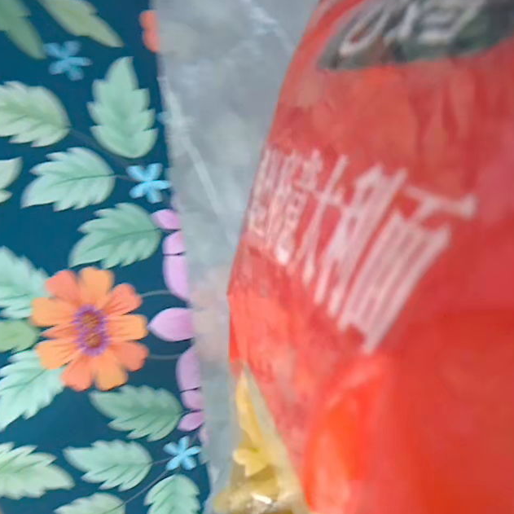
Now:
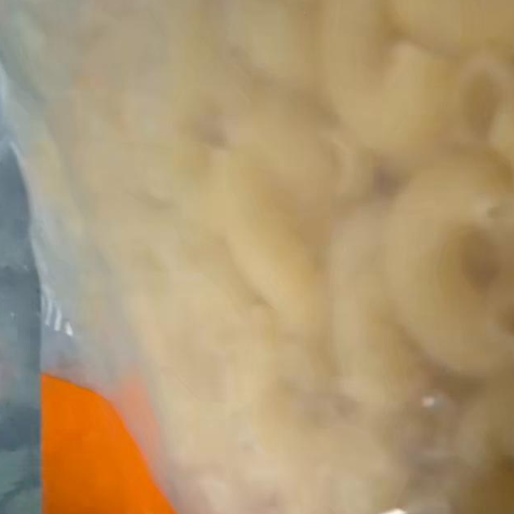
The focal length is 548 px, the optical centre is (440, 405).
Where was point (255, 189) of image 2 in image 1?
out of view
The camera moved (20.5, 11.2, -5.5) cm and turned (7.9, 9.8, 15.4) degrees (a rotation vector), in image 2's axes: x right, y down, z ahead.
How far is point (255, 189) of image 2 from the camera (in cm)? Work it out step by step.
Same point in image 1: out of view, so can't triangulate
Estimated depth ~ 6.8 cm
